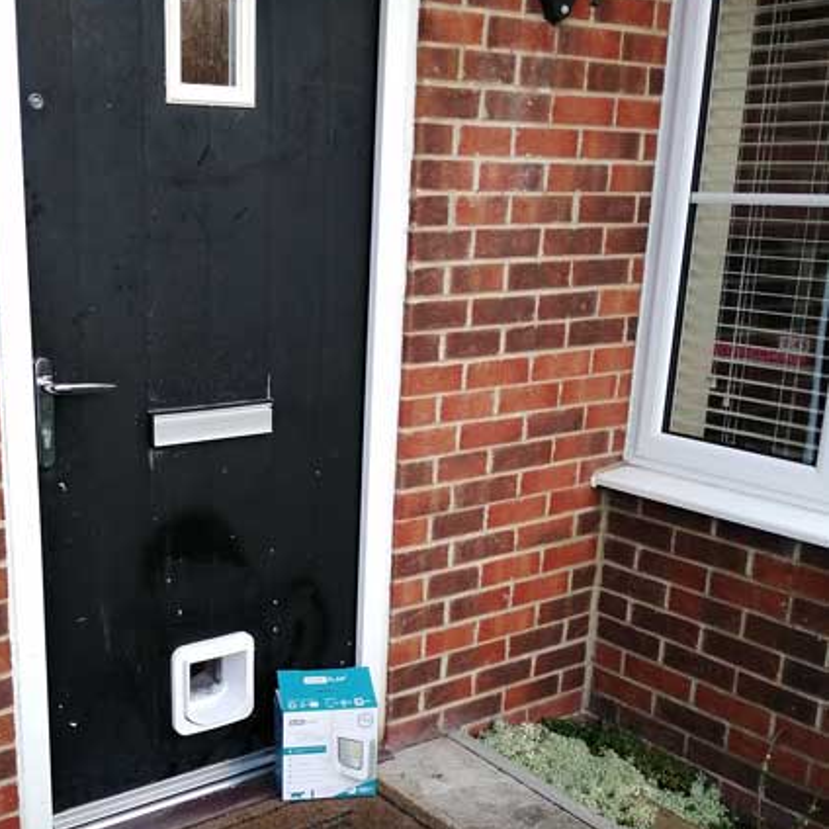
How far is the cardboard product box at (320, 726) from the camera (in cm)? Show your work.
Opposite edges: (327, 669), (327, 799)
Real size ~ 37.6 cm
Size in pixels = 799 - 669 = 130 px
Focal length ~ 1130 px
Depth = focal length * real size / size in pixels = 1130 * 37.6 / 130 = 326.8 cm
